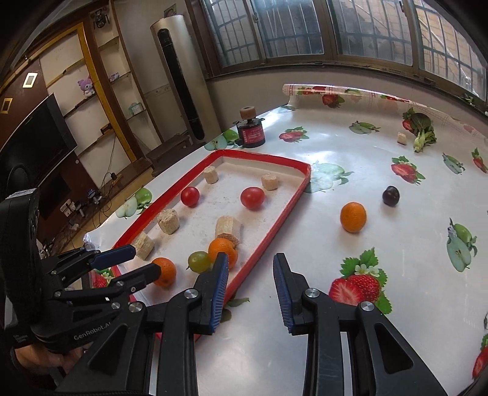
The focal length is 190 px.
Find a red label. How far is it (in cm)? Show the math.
Location: (251, 135)
Endpoints: (242, 137), (263, 132)
Span in the image = sqrt((263 - 242)^2 + (137 - 132)^2) = 22 px
Actual span: about 4.8 cm
Distance = focal length * actual span / span in the image = 190 * 4.8 / 22 = 41.5 cm
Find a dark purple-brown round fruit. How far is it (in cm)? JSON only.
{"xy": [390, 196], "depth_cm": 20.3}
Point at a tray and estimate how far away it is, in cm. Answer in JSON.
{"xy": [239, 169], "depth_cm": 35.1}
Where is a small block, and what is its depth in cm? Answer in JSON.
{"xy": [210, 175], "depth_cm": 32.5}
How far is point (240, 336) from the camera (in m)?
0.155
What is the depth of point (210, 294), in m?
0.079
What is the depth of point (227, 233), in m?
0.218
